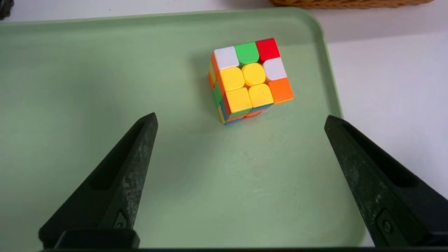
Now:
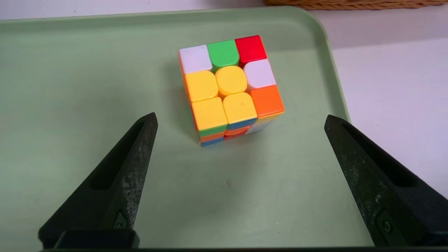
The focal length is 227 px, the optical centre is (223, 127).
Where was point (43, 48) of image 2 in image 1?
[89, 44]
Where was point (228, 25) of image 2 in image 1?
[242, 23]
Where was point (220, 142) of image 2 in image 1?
[240, 121]
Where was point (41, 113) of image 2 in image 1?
[93, 100]
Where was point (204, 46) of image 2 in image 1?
[232, 47]
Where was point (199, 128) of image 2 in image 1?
[231, 112]
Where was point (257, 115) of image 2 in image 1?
[273, 101]
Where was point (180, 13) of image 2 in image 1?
[202, 14]
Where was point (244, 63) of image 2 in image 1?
[263, 61]
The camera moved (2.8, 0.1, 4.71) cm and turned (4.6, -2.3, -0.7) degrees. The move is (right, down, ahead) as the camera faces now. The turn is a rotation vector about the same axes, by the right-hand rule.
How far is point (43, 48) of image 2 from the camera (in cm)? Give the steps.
In image 1: (89, 44)
Lens distortion: small
Corrected for the turn = (89, 44) rotated by (-4.6, 2.3, 0.7) degrees = (105, 64)
Shift in x = 105 - 43 = 62 px
Pixels from centre = 105 - 223 = -118 px
Depth = (focal length * move right - pixels from centre * move ahead) / shift = (227 * 2.8 - (-118) * 4.71) / 62 = (635.6 - (-555.78)) / 62 = 1191.38 / 62 = 19.2 cm
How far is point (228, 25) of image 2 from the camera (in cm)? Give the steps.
In image 1: (242, 23)
Lens distortion: small
Corrected for the turn = (242, 23) rotated by (-4.6, 2.3, 0.7) degrees = (252, 44)
Shift in x = 252 - 228 = 24 px
Pixels from centre = 252 - 223 = 29 px
Depth = (focal length * move right - pixels from centre * move ahead) / shift = (227 * 2.8 - 29 * 4.71) / 24 = (635.6 - 136.59) / 24 = 499.01 / 24 = 20.8 cm
